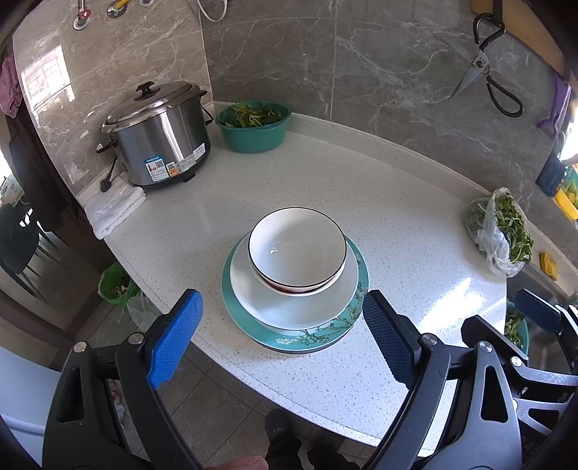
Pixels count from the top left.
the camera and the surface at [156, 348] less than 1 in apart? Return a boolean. False
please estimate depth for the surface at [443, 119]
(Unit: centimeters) 35.8 cm
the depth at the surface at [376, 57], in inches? 13.3 in
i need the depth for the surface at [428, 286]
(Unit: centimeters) 33.4 cm
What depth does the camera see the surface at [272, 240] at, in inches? 11.7 in
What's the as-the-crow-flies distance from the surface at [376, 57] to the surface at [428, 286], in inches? 19.2 in
